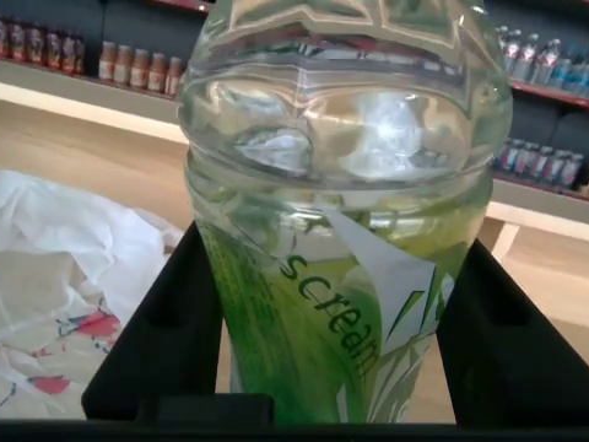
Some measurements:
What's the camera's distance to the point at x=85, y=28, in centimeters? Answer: roughly 183.0 cm
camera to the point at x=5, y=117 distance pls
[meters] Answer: roughly 0.549 m
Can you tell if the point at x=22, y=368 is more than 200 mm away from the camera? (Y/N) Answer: Y
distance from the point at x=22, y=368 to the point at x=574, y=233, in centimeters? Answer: roughly 54.3 cm
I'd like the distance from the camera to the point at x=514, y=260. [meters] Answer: roughly 0.555 m
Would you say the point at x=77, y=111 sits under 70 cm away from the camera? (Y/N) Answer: Y
